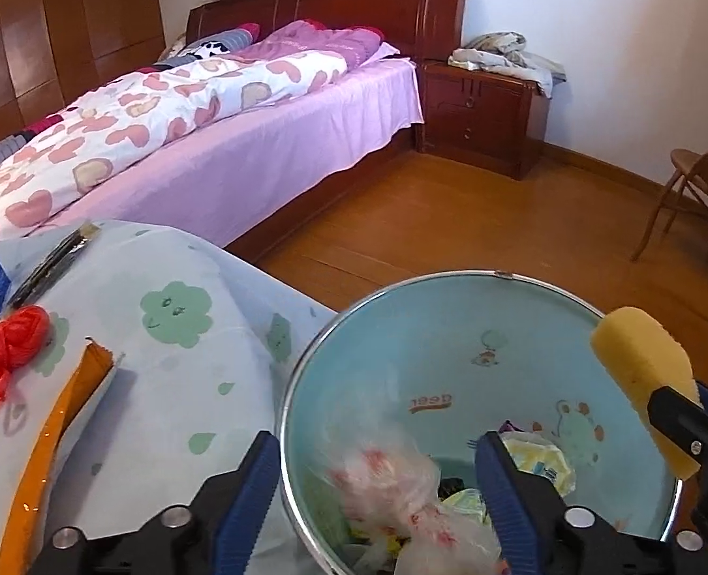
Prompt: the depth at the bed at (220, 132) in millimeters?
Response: 1033 mm

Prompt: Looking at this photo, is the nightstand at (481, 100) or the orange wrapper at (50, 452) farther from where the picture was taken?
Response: The nightstand

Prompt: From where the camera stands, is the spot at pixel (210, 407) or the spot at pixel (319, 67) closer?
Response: The spot at pixel (210, 407)

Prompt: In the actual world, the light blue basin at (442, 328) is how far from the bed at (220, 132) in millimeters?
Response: 988 mm

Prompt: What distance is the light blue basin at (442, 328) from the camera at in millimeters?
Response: 283 mm

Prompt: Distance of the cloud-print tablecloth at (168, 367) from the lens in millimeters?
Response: 197 mm

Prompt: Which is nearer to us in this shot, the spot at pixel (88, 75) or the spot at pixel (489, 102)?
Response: The spot at pixel (489, 102)

